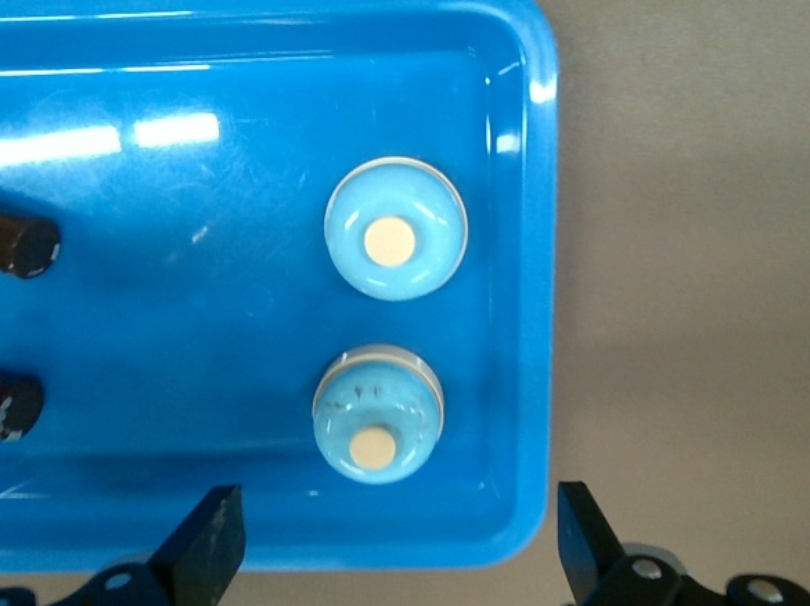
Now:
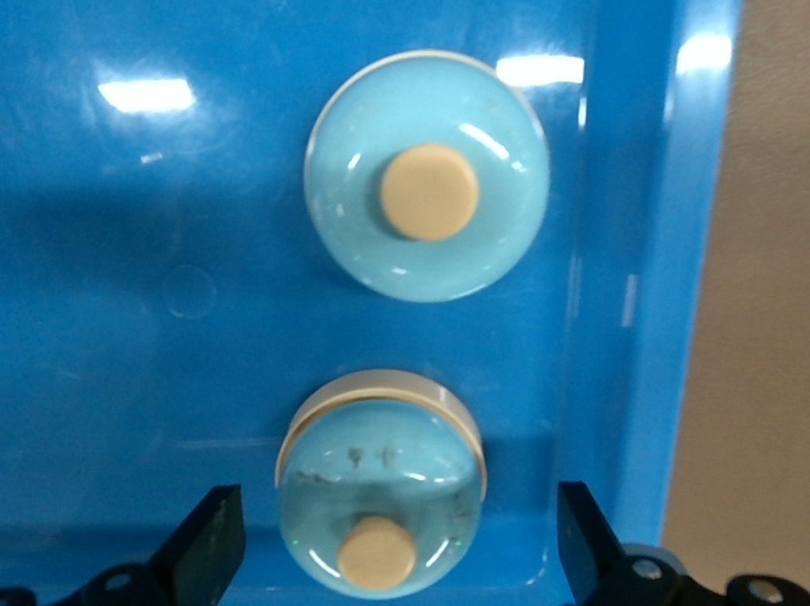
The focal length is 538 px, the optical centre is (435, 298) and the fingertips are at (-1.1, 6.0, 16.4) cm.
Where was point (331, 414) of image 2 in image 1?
[345, 370]
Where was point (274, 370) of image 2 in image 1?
[310, 346]
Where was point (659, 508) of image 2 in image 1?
[547, 417]
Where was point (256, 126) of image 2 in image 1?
[296, 201]
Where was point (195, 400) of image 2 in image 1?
[262, 367]
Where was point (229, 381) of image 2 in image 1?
[282, 354]
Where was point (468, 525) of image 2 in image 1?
[430, 433]
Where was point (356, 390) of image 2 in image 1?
[359, 356]
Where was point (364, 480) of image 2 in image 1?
[364, 405]
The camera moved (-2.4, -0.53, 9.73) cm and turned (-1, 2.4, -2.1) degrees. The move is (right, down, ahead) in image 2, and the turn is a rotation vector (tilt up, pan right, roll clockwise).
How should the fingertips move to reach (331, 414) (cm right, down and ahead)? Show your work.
In image 1: (345, 370)
Lens distortion: small
Without the rotation = (345, 370) rotated by (1, -2.4, 2.1) degrees = (319, 357)
Shift in y = 357 − 414 = -57 px
Pixels from centre = 357 − 298 = 59 px
Depth = (focal length × move down − pixels from centre × move ahead) / shift = (538 × (-0.53) − 59 × 9.73) / (-57) = (-285.14 − 574.07) / (-57) = -859.21 / (-57) = 15.1 cm
Right of the camera = (x − centre x) × depth / focal length = (331 − 435) × 15.1 / 538 = -2.9 cm
Down from the camera = (y − centre y) × depth / focal length = (414 − 298) × 15.1 / 538 = 3.3 cm
From the fingertips = (right, down, depth) − fingertips = (-2.9, 3.3, 15.1) − (-1.1, 6.0, 16.4) = (-1.8, -2.7, -1.3) cm
Between the fingers? no
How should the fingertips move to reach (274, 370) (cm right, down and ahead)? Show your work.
In image 1: (310, 346)
Lens distortion: small
Without the rotation = (310, 346) rotated by (1, -2.4, 2.1) degrees = (285, 332)
Shift in y = 332 − 370 = -38 px
Pixels from centre = 332 − 298 = 34 px
Depth = (focal length × move down − pixels from centre × move ahead) / shift = (538 × (-0.53) − 34 × 9.73) / (-38) = (-285.14 − 330.82) / (-38) = -615.96 / (-38) = 16.2 cm
Right of the camera = (x − centre x) × depth / focal length = (274 − 435) × 16.2 / 538 = -4.8 cm
Down from the camera = (y − centre y) × depth / focal length = (370 − 298) × 16.2 / 538 = 2.2 cm
From the fingertips = (right, down, depth) − fingertips = (-4.8, 2.2, 16.2) − (-1.1, 6.0, 16.4) = (-3.7, -3.8, -0.2) cm
Between the fingers? no
